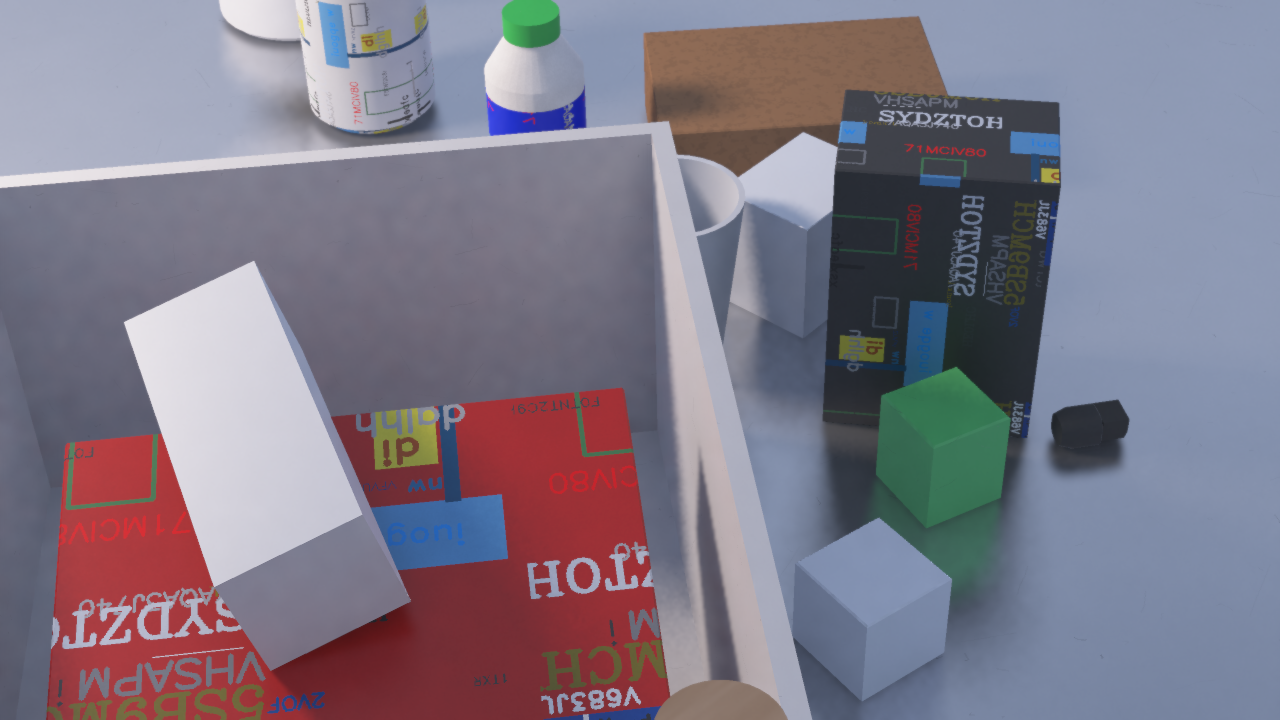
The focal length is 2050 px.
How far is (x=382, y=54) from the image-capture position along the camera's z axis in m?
1.141

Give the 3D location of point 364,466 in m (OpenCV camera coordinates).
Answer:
(-0.103, 0.040, 0.764)

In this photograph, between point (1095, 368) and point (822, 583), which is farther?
point (1095, 368)

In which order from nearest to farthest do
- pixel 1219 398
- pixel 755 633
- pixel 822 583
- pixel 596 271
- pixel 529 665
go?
1. pixel 755 633
2. pixel 529 665
3. pixel 822 583
4. pixel 596 271
5. pixel 1219 398

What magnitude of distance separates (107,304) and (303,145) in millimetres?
303

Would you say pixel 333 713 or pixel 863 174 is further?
pixel 863 174

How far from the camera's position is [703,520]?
79.7cm

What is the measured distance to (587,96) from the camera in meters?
1.205

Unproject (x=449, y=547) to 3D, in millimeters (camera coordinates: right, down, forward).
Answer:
(-69, 68, 740)

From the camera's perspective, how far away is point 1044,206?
881 mm

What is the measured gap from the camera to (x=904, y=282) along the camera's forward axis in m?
0.917

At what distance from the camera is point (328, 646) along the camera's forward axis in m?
0.714

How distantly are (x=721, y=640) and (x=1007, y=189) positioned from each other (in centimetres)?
24.4

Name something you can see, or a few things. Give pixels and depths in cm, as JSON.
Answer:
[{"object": "block", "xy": [263, 468], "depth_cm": 70.2}]

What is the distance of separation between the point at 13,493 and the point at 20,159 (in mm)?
349

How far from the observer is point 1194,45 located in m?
1.235

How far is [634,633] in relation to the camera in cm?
71.7

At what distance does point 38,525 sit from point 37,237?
0.138 m
